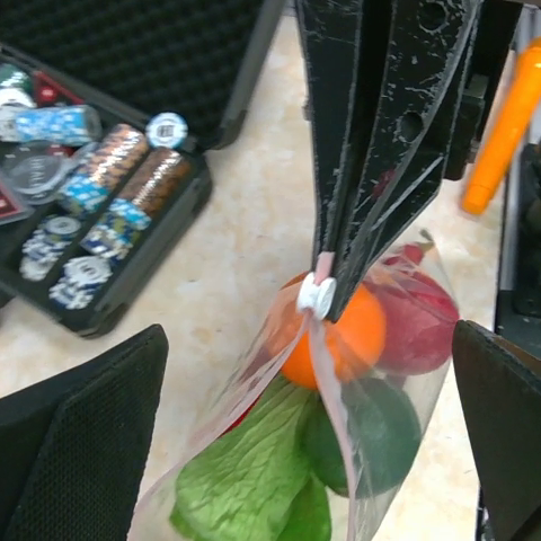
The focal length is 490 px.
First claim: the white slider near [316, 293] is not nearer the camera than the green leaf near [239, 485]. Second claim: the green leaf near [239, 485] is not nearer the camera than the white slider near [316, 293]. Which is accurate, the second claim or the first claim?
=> the second claim
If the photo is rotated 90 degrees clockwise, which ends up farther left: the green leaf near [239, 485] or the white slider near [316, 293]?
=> the green leaf
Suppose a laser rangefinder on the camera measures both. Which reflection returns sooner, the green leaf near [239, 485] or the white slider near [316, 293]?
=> the white slider
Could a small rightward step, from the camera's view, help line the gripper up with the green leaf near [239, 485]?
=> no
